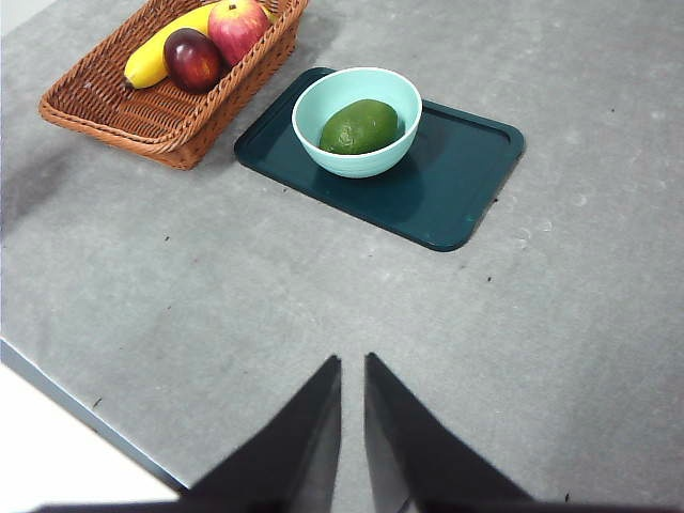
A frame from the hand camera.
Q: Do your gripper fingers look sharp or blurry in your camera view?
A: My gripper fingers look blurry.
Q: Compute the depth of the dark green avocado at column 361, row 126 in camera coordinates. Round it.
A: The depth is 44 cm.
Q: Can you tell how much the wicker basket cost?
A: No, I can't tell its price.
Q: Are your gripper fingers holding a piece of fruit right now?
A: No, there is nothing between my gripper fingers.
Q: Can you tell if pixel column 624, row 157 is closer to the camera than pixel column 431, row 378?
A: Nope.
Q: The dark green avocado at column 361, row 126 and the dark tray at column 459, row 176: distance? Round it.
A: About 10 cm.
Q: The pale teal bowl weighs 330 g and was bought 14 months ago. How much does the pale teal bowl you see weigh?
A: 330 g
